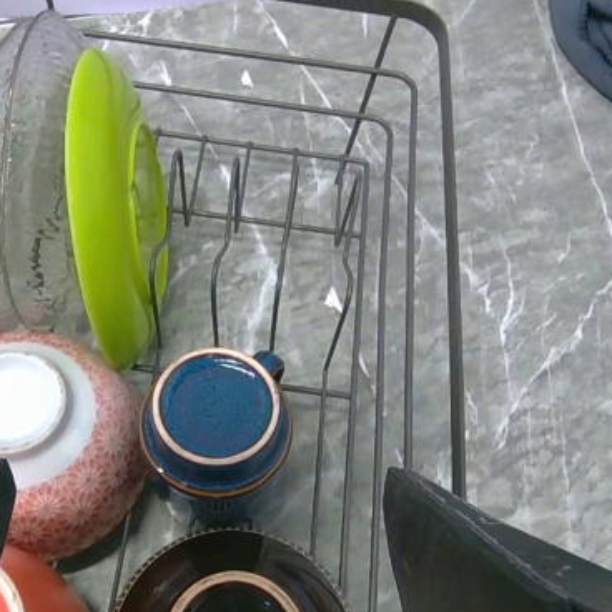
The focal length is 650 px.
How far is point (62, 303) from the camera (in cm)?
30.3
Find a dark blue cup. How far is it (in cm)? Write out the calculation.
Pixel: (215, 429)
Edge pixels: (142, 447), (290, 426)
Size in the image = √((290 − 142)² + (447 − 426)²) = 149 px
Actual size ≈ 6.0 cm
Depth = focal length × actual size / size in the image = 650 × 6.0 / 149 = 26.2 cm
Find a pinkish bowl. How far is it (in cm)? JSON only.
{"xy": [27, 398], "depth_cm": 27.6}
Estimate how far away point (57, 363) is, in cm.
29.1
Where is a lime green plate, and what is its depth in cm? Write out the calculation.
Pixel: (115, 185)
Edge pixels: (100, 51), (134, 362)
Size in the image = √((134 − 100)² + (362 − 51)²) = 313 px
Actual size ≈ 13.9 cm
Depth = focal length × actual size / size in the image = 650 × 13.9 / 313 = 28.9 cm
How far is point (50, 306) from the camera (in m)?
0.299
